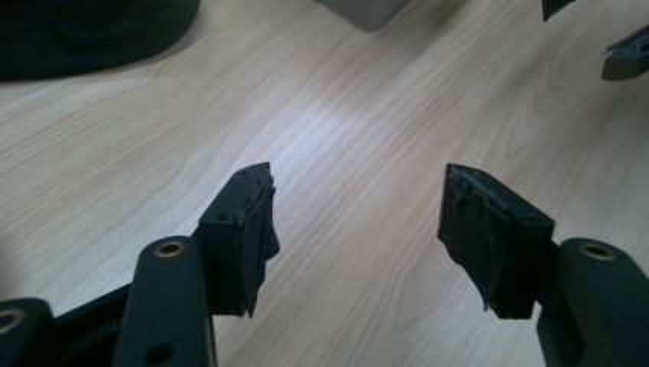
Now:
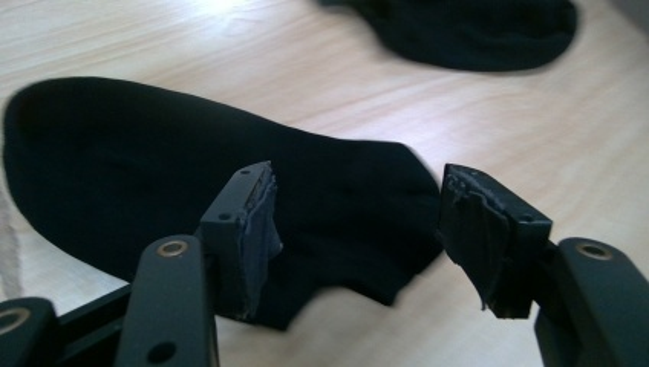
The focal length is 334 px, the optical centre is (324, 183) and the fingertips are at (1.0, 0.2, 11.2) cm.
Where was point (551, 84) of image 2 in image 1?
[185, 65]
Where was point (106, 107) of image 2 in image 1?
out of view
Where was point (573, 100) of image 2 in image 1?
[209, 76]
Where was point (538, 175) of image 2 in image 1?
[156, 173]
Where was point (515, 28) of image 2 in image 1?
[124, 13]
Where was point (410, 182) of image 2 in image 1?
out of view
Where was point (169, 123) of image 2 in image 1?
out of view
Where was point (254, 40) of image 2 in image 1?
out of view
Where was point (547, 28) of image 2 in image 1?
[152, 8]
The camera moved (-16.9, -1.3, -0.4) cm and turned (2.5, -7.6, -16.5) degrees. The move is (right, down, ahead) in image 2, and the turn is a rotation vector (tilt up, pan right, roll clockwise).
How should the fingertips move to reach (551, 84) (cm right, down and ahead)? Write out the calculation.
Same point in image 1: (185, 65)
Lens distortion: small
Without the rotation = (185, 65) rotated by (-2.5, 7.6, 16.5) degrees = (270, 59)
Parallax in x = 270 - 551 = -281 px
Pixels from centre = 270 - 324 = -54 px
Depth = (focal length * move right - pixels from centre * move ahead) / parallax = (334 * (-16.9) - (-54) * (-0.4)) / (-281) = (-5644.6 - 21.6) / (-281) = -5666.2 / (-281) = 20.2 cm
Right of the camera = (x - centre x) * depth / focal length = (551 - 324) * 20.2 / 334 = 13.7 cm
Down from the camera = (y - centre y) * depth / focal length = (84 - 183) * 20.2 / 334 = -6.0 cm
Offset = (right, down, depth) - fingertips = (13.7, -6.0, 20.2) - (1.0, 0.2, 11.2) = (12.7, -6.2, 9.0) cm
Would the fingertips close on that exact spot? no
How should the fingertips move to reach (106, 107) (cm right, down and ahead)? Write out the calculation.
Same point in image 1: out of view, so can't triangulate
Depth by eye ~ 13.5 cm
Right of the camera = (x - centre x) * depth / focal length = (106 - 324) * 13.5 / 334 = -8.8 cm
Down from the camera = (y - centre y) * depth / focal length = (107 - 183) * 13.5 / 334 = -3.1 cm
Offset = (right, down, depth) - fingertips = (-8.8, -3.1, 13.5) - (1.0, 0.2, 11.2) = (-9.8, -3.3, 2.3) cm
Would the fingertips close on that exact spot? no
